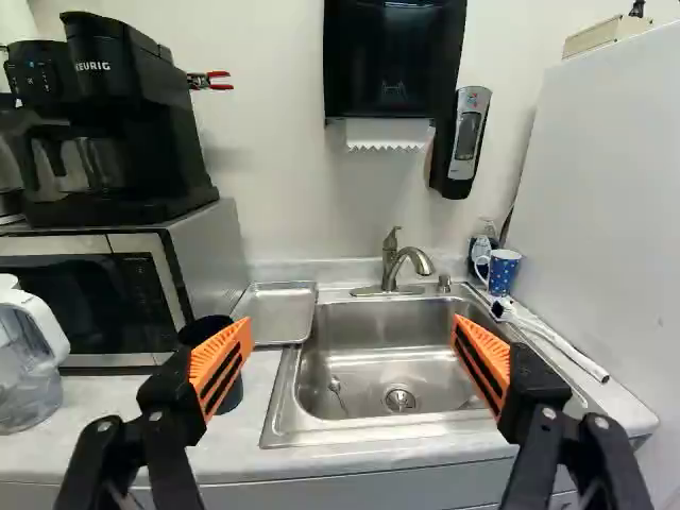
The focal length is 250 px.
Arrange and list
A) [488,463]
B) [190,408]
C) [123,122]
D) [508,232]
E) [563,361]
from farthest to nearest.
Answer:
[508,232] > [563,361] > [123,122] > [488,463] > [190,408]

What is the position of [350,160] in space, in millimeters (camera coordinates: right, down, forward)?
(1, -333, 805)

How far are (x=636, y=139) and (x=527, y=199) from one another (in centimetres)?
31.7

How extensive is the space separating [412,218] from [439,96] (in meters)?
0.396

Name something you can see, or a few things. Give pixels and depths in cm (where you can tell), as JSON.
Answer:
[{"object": "faucet", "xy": [401, 260], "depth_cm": 75.6}, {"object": "paper towel dispenser", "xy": [392, 58], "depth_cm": 51.9}, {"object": "coffee maker", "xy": [113, 128], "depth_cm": 48.2}, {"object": "sink", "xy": [315, 409]}, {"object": "shallow metal tray", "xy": [279, 316], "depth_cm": 74.7}, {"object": "blue mug", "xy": [498, 271], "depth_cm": 80.9}]

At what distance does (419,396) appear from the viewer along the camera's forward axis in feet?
2.449

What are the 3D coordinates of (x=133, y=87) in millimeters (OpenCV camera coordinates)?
(-360, -296, 409)

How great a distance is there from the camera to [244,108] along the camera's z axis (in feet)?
2.381

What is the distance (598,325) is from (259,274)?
3.132 feet

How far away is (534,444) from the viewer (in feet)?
0.300

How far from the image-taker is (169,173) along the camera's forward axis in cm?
53.8

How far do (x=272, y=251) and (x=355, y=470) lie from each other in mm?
685

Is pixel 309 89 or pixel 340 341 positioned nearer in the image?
pixel 309 89

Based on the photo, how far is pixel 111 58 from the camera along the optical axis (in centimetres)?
37.3

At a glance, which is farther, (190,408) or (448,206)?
(448,206)

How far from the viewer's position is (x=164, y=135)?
51.1cm

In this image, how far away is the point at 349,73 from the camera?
0.526m

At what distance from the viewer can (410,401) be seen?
2.415 ft
